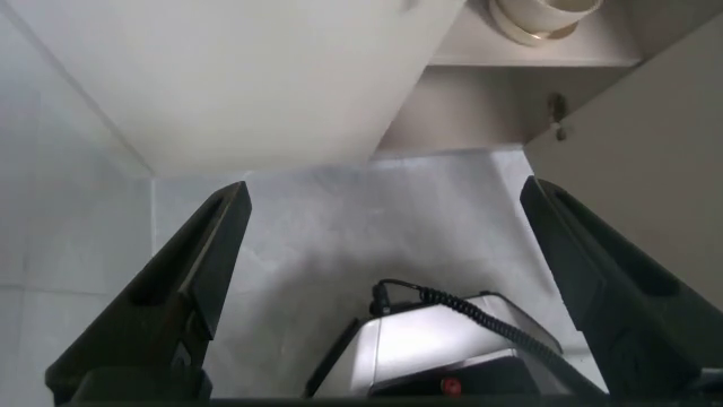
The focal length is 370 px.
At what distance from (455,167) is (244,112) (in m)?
0.58

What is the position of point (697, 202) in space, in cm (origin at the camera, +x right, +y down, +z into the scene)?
(50.4, -1.0, 54.7)

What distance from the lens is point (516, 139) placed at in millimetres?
821

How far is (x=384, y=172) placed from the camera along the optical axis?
876 millimetres

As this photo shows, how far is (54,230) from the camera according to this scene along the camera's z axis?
1.268ft

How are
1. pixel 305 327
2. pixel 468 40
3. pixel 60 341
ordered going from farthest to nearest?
pixel 305 327, pixel 468 40, pixel 60 341

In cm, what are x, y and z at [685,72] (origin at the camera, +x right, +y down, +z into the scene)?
(46.0, -19.5, 51.7)

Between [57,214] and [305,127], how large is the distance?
32.4 cm

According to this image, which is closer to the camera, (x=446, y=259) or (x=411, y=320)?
(x=411, y=320)

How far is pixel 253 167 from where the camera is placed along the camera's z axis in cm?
67.9

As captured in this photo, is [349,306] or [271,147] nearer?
[271,147]

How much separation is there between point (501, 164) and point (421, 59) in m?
0.58

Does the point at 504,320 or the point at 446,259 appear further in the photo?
the point at 446,259

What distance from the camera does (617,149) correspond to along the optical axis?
636mm

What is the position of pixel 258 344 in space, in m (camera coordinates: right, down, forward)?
(-0.205, 0.266, 0.723)

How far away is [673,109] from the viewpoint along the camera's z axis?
21.32 inches

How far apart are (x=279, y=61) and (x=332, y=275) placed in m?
0.49

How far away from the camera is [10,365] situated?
0.31 metres

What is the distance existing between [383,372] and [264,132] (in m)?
0.39

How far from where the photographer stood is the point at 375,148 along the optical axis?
2.296 ft

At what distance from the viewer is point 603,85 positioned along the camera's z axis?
0.63 metres

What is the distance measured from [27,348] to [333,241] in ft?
1.76

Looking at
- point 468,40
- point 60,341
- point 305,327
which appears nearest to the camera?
point 60,341
